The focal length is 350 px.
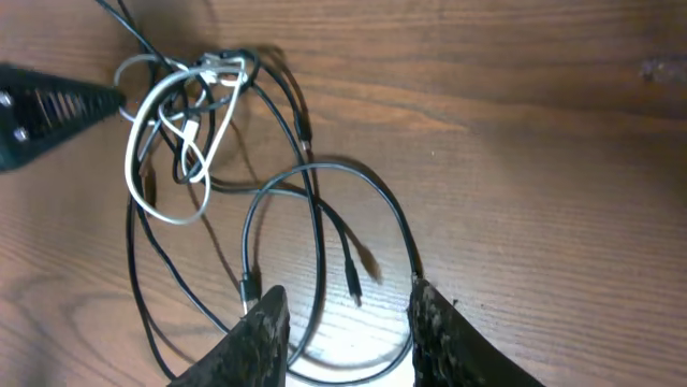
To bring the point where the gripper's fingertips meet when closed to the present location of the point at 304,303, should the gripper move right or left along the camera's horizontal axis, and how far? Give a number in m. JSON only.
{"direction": "left", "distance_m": 0.028}

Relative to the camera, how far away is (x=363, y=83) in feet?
0.91

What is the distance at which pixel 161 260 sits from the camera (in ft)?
1.08

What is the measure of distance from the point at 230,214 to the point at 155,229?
8.8cm

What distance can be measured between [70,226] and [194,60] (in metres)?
0.23

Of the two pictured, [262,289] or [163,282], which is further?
[163,282]

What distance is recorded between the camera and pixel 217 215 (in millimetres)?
312

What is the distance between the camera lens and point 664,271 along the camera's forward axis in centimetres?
20.4

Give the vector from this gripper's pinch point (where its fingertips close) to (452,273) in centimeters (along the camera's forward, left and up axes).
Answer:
(14.9, -7.9, -2.2)

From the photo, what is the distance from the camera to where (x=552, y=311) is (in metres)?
0.22

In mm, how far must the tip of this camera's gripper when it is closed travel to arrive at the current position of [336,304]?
182

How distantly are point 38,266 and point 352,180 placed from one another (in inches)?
14.86

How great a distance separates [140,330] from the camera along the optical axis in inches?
13.05

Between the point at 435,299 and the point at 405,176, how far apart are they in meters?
0.19

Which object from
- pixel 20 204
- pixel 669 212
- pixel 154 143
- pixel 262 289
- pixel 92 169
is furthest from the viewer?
pixel 20 204

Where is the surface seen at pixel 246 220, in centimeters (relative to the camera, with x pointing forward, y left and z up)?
(29.4, 7.9, -2.4)

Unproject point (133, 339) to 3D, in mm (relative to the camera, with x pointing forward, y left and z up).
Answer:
(333, 199, -142)

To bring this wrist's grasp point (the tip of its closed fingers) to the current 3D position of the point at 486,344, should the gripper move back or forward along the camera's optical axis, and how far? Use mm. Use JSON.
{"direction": "back", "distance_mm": 32}

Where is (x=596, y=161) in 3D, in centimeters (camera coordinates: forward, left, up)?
(22.0, -16.4, 1.9)

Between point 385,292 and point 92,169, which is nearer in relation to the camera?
point 385,292

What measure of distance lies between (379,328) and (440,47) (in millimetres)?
213

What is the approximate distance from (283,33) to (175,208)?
189 millimetres

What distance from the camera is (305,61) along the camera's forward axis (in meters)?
0.29

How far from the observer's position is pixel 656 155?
0.690 ft

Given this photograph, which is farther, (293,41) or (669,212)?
(293,41)

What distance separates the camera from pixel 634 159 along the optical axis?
214 mm

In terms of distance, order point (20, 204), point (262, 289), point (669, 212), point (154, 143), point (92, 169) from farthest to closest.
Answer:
point (20, 204), point (92, 169), point (154, 143), point (262, 289), point (669, 212)
